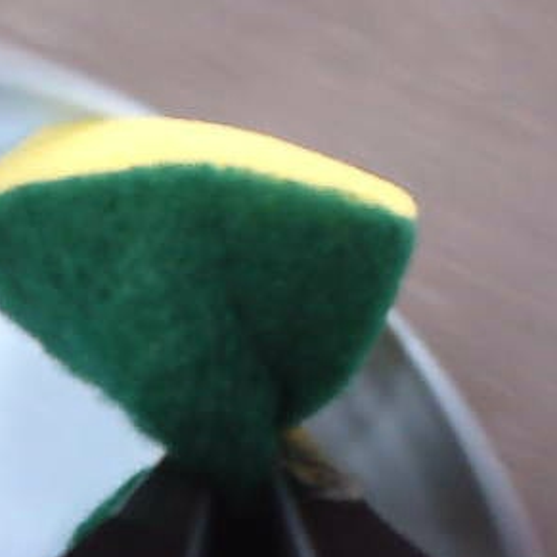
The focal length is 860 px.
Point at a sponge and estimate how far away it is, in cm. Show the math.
Position in the image: (207, 268)
Opposite edges: (77, 373), (275, 140)
Apparent size = √((275 − 77)² + (373 − 140)²) = 306 px
Physical size ≈ 3.9 cm
Depth = focal length × physical size / apparent size = 860 × 3.9 / 306 = 11.0 cm
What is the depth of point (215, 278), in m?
0.106
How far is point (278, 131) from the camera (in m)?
0.433
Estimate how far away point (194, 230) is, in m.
0.104
